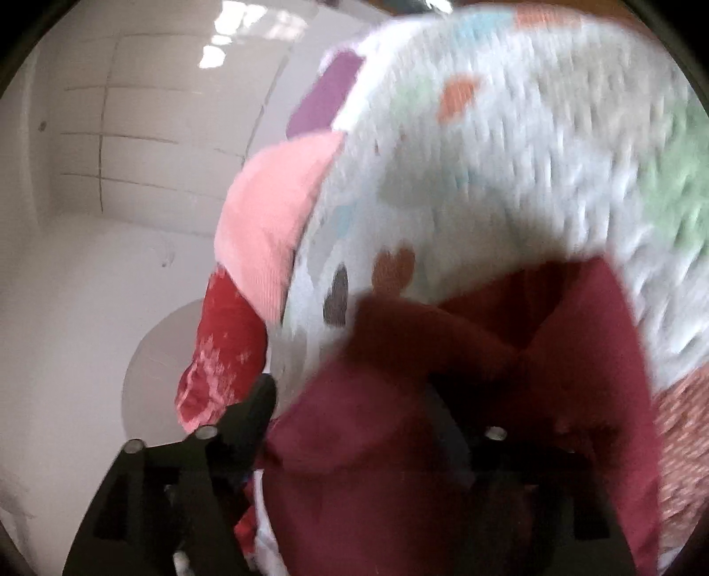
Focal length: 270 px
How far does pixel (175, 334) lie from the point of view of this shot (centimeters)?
approximately 158.7 centimeters
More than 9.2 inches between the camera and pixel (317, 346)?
yes
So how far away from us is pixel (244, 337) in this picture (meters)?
approximately 0.664 meters
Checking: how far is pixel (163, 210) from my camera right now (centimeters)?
approximately 183.4 centimeters
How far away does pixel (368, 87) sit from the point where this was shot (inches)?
approximately 14.5 inches
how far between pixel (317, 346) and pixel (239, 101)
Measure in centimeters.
approximately 185.7 centimeters
